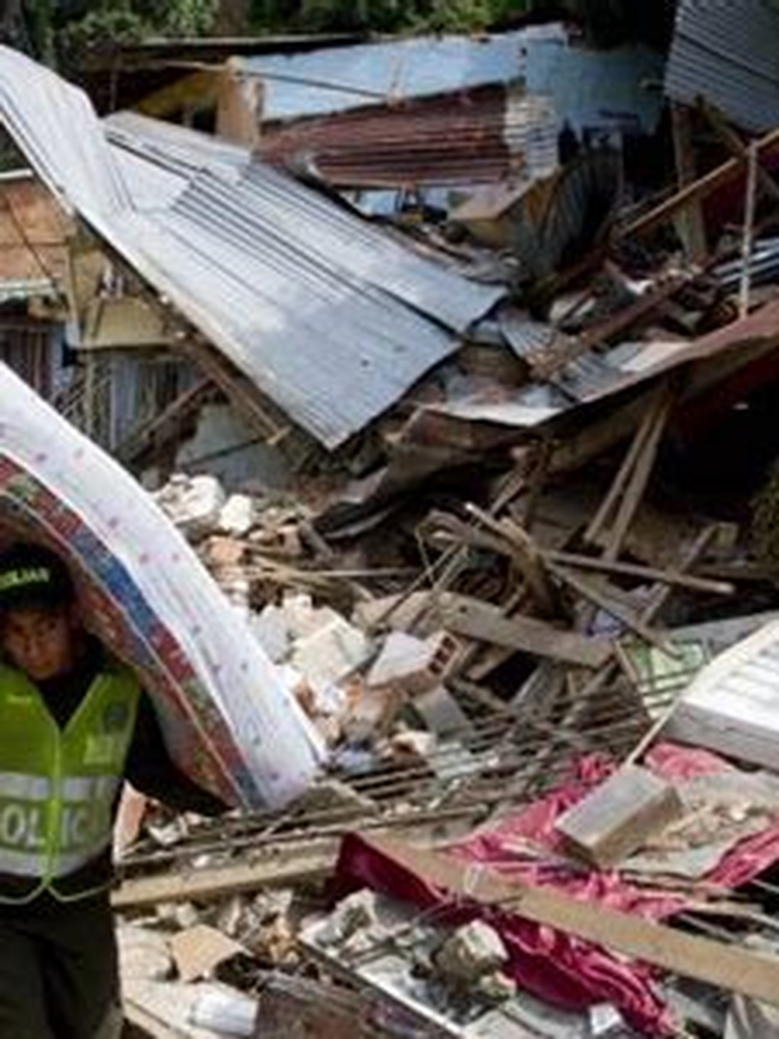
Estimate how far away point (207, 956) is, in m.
5.688
